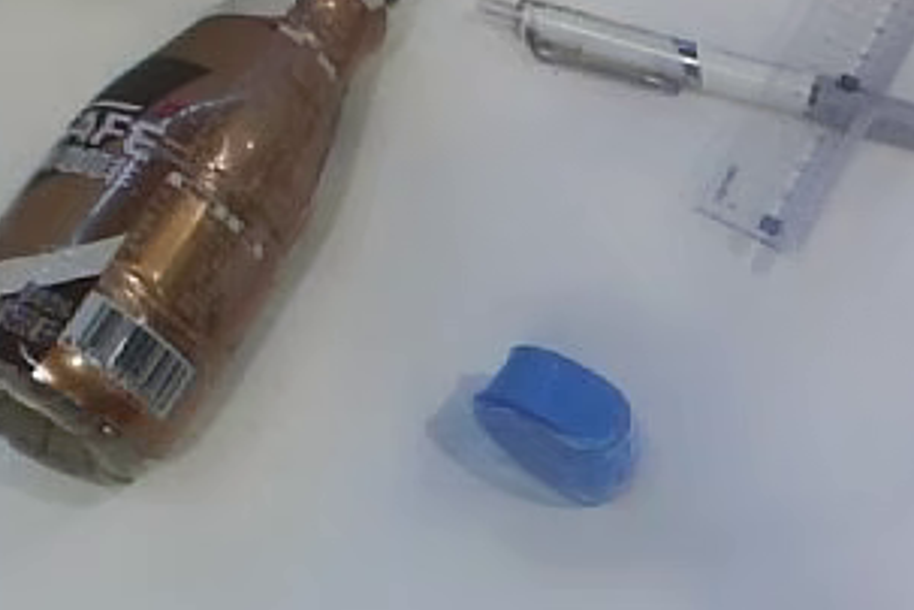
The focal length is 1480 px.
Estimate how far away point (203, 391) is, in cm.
33.8
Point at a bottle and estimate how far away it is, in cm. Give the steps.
Position in the image: (82, 339)
Endpoints: (95, 99), (300, 237)
Apparent size = √((300 - 95)² + (237 - 99)²) = 247 px
Physical size ≈ 5.4 cm
Distance = focal length × physical size / apparent size = 1480 × 5.4 / 247 = 32.4 cm
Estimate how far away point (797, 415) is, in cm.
37.5
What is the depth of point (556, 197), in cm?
39.4
